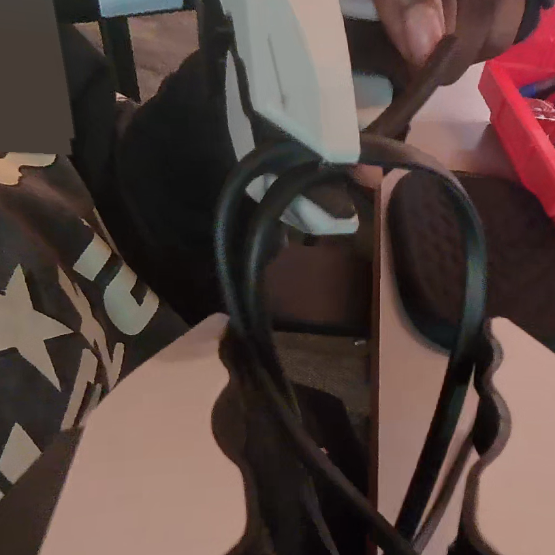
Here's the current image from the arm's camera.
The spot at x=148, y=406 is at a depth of 9.8 centimeters.
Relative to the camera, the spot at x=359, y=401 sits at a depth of 39.9 centimeters.
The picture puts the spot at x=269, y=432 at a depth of 29.8 centimeters.
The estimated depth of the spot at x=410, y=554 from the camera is 11.7 centimeters.
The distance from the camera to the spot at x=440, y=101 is 56.2 centimeters.
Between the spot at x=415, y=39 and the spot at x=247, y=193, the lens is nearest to the spot at x=415, y=39.
